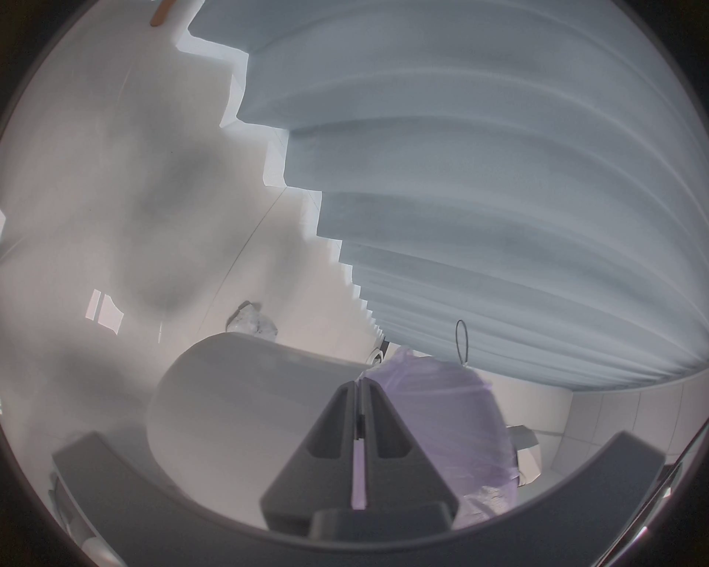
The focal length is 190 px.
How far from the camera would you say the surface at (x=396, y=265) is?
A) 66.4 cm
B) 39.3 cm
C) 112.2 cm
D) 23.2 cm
A
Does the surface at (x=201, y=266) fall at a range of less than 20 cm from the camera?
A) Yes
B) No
B
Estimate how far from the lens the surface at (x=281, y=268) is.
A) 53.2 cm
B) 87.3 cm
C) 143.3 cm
A
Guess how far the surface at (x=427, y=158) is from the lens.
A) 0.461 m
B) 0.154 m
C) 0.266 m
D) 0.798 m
C
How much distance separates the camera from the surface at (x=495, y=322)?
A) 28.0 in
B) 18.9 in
A
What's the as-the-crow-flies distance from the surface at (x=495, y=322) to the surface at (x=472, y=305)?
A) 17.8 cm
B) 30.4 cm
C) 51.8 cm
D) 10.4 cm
A
